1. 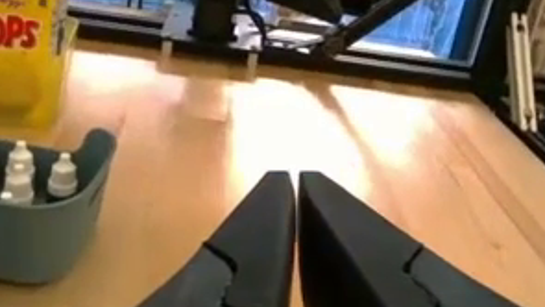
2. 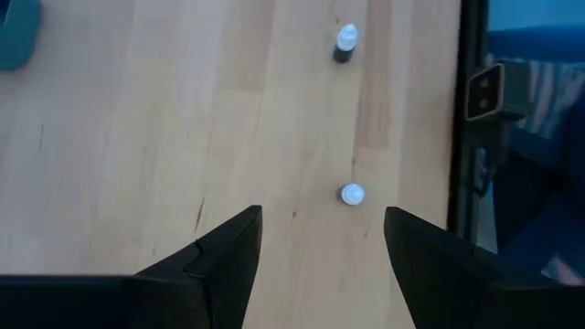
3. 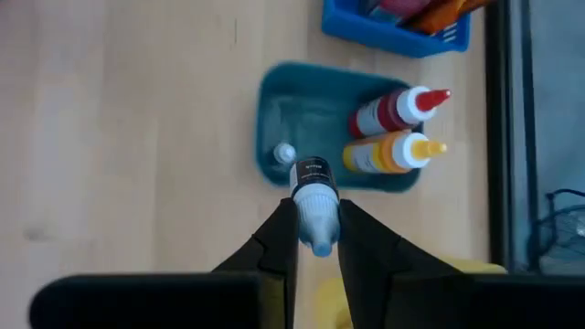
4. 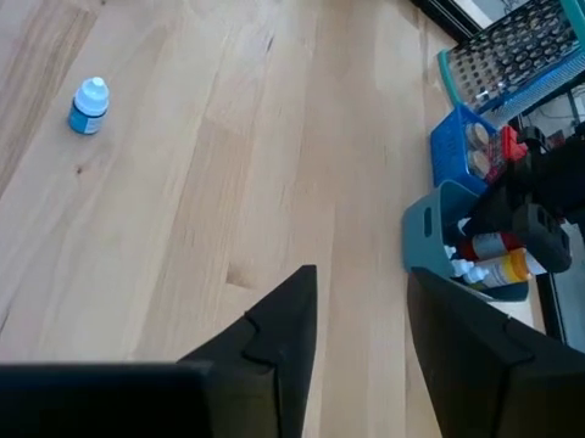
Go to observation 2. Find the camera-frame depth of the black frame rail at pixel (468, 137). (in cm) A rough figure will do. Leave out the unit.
28
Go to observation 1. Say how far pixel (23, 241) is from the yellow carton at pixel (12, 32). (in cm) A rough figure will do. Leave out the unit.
22
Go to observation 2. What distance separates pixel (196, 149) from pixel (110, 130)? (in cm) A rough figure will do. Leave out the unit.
9
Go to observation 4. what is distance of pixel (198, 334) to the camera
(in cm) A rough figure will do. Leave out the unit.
27
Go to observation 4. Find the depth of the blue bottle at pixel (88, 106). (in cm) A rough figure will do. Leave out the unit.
25
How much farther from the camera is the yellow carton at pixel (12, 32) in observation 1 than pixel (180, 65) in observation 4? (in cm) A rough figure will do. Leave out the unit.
13
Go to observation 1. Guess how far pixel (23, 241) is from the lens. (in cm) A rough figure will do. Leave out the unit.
32
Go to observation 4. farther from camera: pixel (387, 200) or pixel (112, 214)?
pixel (387, 200)
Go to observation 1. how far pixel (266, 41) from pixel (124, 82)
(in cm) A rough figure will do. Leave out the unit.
22
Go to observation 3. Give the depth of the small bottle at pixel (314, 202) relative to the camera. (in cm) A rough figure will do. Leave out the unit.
10
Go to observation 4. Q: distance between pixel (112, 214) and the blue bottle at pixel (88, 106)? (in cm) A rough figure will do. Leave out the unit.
7
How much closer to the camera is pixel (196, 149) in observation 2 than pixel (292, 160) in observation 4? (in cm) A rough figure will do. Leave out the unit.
9
